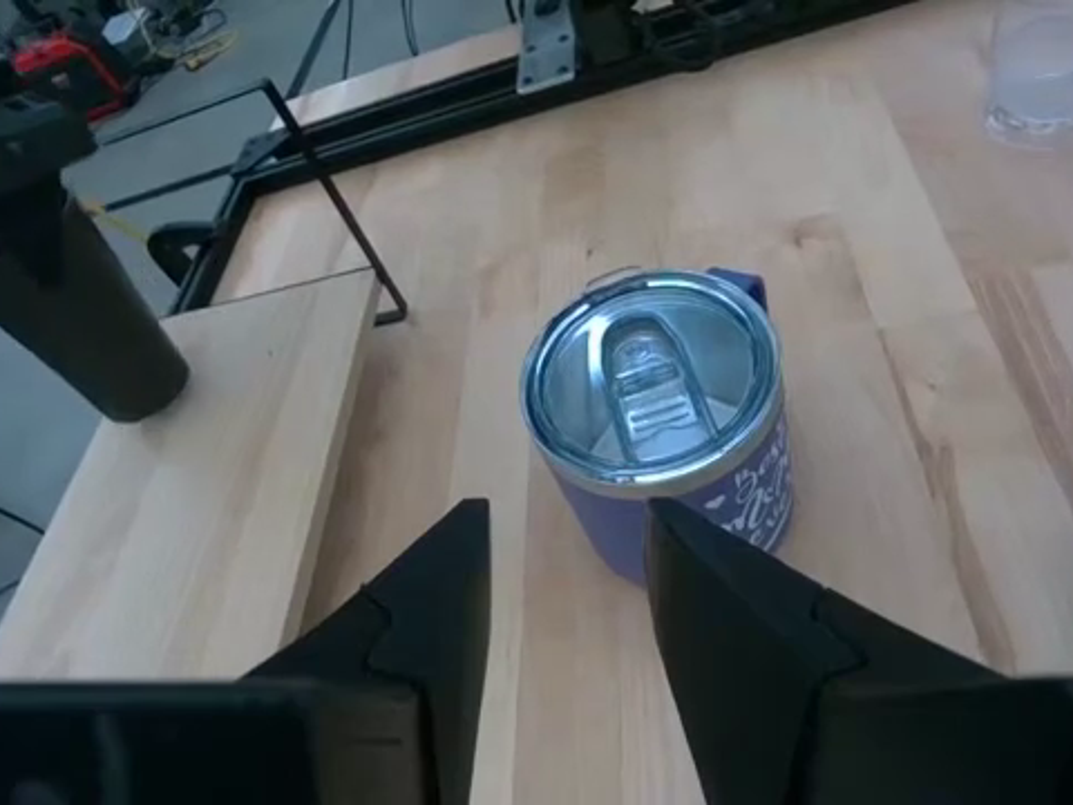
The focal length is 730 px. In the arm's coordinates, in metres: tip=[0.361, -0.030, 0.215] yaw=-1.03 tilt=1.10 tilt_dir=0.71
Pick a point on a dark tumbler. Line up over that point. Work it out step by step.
Dark tumbler: pixel (68, 311)
Where the gripper would land: below the image
Gap right in the image ~ -0.272 m
Gap up in the image ~ 0.226 m
Image right, in the arm's axes = (cos(yaw), sin(yaw)) = (cos(-1.03), sin(-1.03)) = (0.515, -0.857)
Image up, in the arm's axes = (-sin(yaw), cos(yaw)) = (0.857, 0.515)
Move = gap right * image right + gap up * image up = -0.272 * (0.515, -0.857) + 0.226 * (0.857, 0.515) = (0.054, 0.349) m
Target = tip + move = (0.361, -0.030) + (0.054, 0.349) = (0.415, 0.319) m
Distance to move = sqrt(0.054**2 + 0.349**2) = 0.353 m
Lined up before the move (within 0.02 m)? 0.353 >= 0.02, so no
